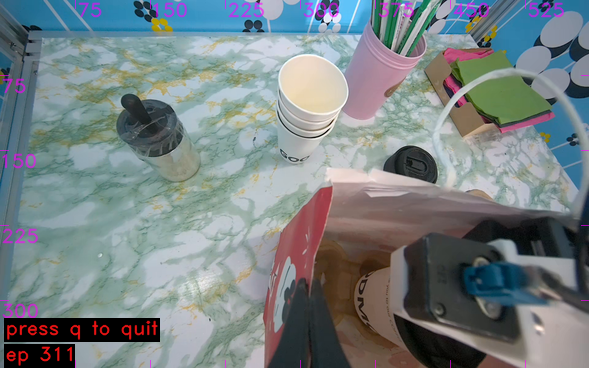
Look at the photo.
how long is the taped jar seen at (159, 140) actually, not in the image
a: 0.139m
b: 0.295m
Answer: a: 0.139m
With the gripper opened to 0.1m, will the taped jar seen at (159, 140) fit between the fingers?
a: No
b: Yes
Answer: b: Yes
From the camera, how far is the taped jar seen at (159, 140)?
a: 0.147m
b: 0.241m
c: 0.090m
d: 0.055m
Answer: b: 0.241m
